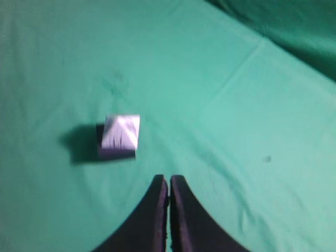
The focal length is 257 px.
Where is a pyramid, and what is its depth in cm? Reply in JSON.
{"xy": [121, 132], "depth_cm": 41.6}
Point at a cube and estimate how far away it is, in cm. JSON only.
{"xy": [116, 153], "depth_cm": 44.2}
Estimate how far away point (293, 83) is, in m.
0.578
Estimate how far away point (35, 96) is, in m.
0.521
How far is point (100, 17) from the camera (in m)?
0.623
